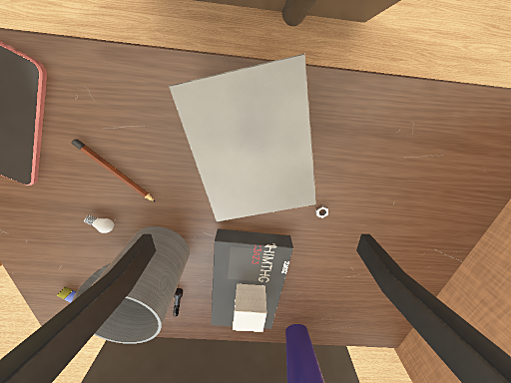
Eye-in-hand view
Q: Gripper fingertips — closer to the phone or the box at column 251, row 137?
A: the box
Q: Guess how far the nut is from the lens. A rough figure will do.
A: 11 inches
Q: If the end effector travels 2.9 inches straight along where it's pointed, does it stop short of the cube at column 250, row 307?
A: yes
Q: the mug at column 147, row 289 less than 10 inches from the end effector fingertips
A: yes
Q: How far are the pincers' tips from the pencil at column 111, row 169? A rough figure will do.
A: 10 inches
